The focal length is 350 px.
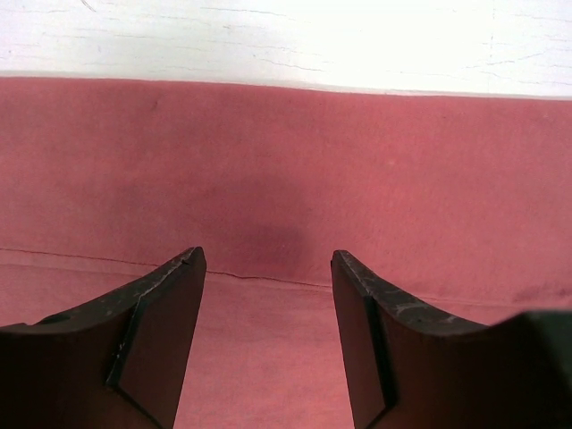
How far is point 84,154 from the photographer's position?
0.574ft

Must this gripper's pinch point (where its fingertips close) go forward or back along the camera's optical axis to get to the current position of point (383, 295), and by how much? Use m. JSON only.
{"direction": "back", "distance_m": 0.056}

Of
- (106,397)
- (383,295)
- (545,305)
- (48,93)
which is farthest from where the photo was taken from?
(545,305)

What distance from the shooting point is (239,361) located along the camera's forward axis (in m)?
0.200

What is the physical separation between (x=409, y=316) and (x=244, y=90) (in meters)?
0.134

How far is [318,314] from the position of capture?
0.640ft

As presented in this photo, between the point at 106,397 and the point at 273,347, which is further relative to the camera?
the point at 273,347

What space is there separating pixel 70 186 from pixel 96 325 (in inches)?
5.33

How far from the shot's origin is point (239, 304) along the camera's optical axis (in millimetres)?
193

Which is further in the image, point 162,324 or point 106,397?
point 162,324

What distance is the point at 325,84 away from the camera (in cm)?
17.2

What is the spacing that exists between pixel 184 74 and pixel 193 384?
0.169 meters

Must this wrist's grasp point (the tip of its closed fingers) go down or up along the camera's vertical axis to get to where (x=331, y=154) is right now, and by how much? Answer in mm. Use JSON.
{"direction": "up", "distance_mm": 49}

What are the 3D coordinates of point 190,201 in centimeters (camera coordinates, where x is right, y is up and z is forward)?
(-4.6, 0.8, 18.1)

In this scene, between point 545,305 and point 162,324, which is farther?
point 545,305

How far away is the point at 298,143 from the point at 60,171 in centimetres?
12.1

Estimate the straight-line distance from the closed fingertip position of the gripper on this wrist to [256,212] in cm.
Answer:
4.0

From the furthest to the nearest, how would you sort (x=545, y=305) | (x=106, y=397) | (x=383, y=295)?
(x=545, y=305) → (x=383, y=295) → (x=106, y=397)

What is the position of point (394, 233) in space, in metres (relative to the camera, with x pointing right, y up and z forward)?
(0.062, -0.009, 0.188)

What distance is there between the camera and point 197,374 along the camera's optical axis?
20.1cm

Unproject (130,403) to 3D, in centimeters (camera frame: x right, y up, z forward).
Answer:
(-3.4, -4.3, 8.0)

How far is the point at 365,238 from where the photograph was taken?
0.616ft

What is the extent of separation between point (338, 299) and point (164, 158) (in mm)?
110

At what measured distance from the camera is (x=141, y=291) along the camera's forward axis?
96 millimetres

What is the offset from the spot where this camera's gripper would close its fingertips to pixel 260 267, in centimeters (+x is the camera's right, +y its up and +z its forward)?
(-0.5, -1.0, 4.0)

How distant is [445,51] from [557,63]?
5.7cm

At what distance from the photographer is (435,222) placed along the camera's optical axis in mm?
187
